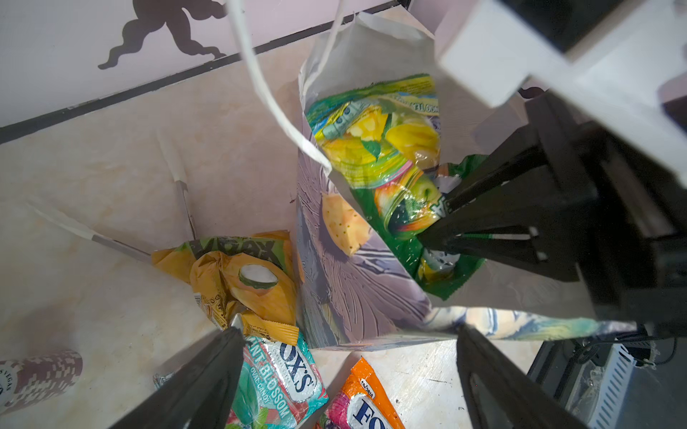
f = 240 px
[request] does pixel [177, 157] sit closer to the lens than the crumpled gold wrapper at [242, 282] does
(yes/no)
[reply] no
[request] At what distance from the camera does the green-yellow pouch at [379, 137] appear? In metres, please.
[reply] 0.146 metres
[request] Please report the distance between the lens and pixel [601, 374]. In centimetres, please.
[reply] 37.1 centimetres
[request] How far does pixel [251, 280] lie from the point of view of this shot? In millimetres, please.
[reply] 253 millimetres
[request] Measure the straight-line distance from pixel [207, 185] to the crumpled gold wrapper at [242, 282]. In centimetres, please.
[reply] 18.5 centimetres
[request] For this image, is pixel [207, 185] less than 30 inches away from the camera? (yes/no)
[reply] yes
